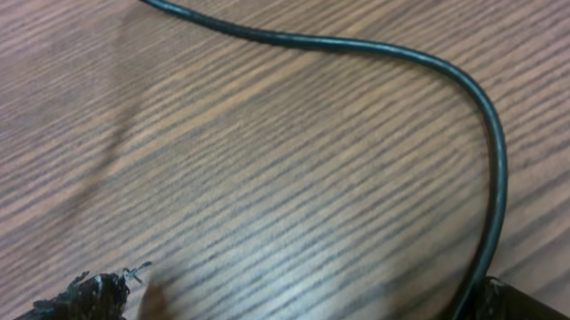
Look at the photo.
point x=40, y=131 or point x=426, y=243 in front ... point x=426, y=243
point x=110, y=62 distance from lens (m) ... 0.15
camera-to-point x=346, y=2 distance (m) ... 0.15
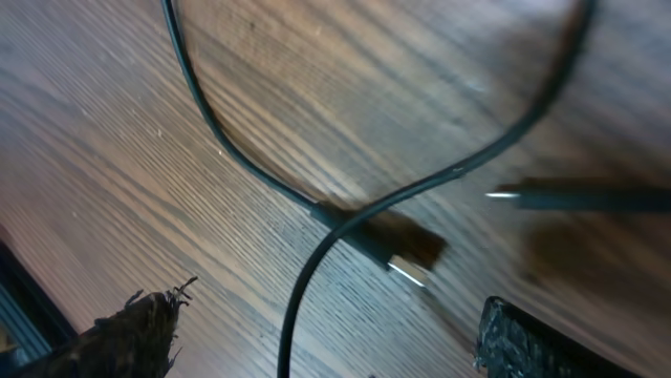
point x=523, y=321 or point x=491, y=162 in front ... point x=523, y=321
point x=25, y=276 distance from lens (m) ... 0.31
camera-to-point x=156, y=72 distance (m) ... 0.17
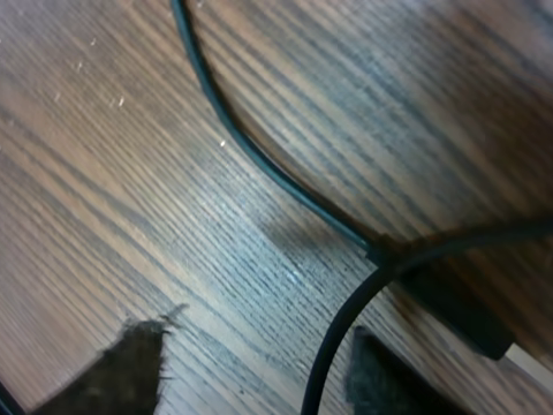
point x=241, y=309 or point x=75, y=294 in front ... point x=241, y=309
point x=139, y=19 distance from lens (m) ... 0.11
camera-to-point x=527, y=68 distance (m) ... 0.08
